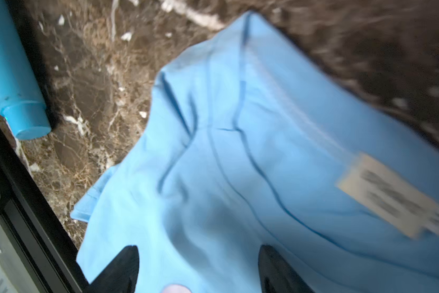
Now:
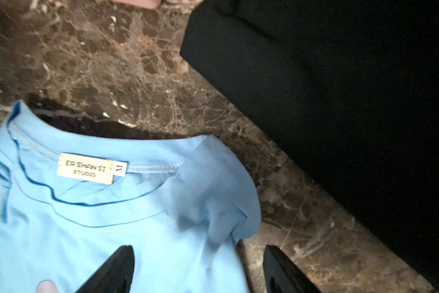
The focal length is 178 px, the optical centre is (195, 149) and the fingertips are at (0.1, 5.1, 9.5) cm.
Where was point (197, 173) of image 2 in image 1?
out of view
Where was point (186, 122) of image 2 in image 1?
out of view
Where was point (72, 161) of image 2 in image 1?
[377, 175]
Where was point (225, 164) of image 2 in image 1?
out of view
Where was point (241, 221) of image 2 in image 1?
out of view
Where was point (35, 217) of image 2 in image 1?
[210, 207]
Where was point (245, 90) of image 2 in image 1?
out of view
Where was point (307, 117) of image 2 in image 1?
out of view
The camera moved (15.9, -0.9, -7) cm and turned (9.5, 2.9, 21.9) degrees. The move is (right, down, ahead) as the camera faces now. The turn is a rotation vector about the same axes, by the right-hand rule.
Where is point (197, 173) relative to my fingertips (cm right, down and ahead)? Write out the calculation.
In image 1: out of view, so can't triangulate
Depth ≈ 12.5 cm
Right of the camera ≈ 0.1 cm
Down from the camera ≈ 1.5 cm
From the fingertips = (right, down, depth) - fingertips = (0.1, 1.5, 12.5) - (0.1, 5.1, 9.5) = (0.0, -3.6, 3.0) cm
Would the fingertips close on that exact spot? no
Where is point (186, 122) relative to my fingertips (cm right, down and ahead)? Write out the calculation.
In image 1: out of view, so can't triangulate
Depth ≈ 14.1 cm
Right of the camera = (x - centre x) · depth / focal length = (186 - 195) · 14.1 / 178 = -0.7 cm
Down from the camera = (y - centre y) · depth / focal length = (122 - 149) · 14.1 / 178 = -2.1 cm
From the fingertips = (right, down, depth) - fingertips = (-0.7, -2.1, 14.1) - (0.1, 5.1, 9.5) = (-0.8, -7.2, 4.6) cm
Would the fingertips close on that exact spot? no
